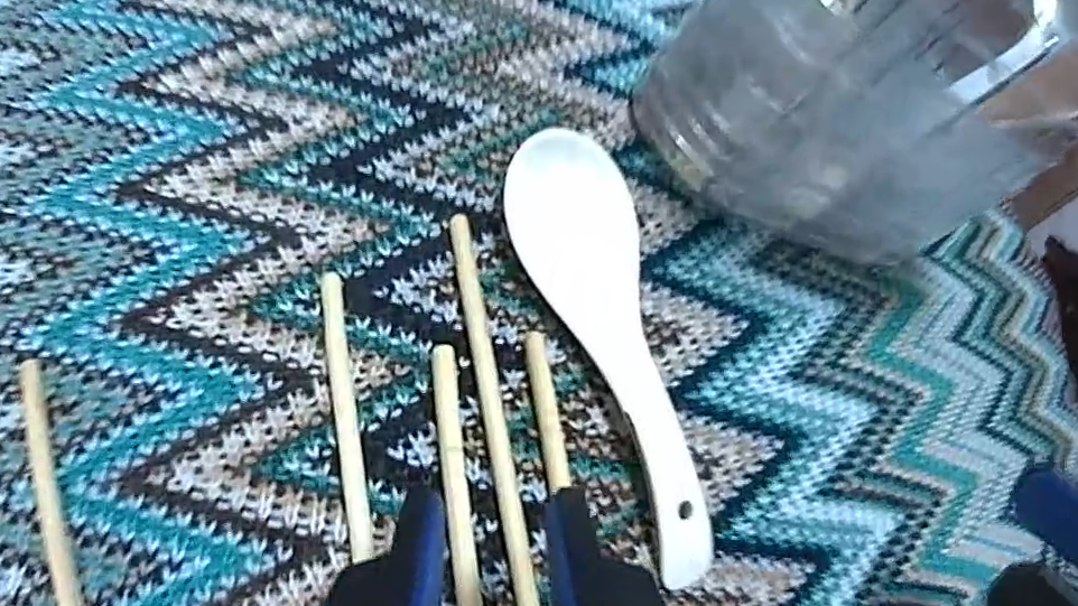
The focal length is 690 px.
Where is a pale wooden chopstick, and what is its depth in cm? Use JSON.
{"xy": [353, 484], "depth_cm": 15.5}
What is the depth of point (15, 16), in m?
0.174
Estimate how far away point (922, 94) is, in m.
0.163
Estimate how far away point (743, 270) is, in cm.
22.9
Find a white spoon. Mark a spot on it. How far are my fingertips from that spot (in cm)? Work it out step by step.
Where the fingertips would meet: at (495, 505), depth ≈ 13.1 cm
White spoon: at (572, 216), depth ≈ 19.5 cm
Forward = object depth - fingertip depth = 19.5 - 13.1 = 6.4 cm
Right of the fingertips ≈ 2.2 cm
Down from the fingertips ≈ -6.6 cm
Total distance = sqrt(forward^2 + right^2 + down^2) = sqrt(6.4^2 + 2.2^2 + (-6.6)^2) = 9.5 cm
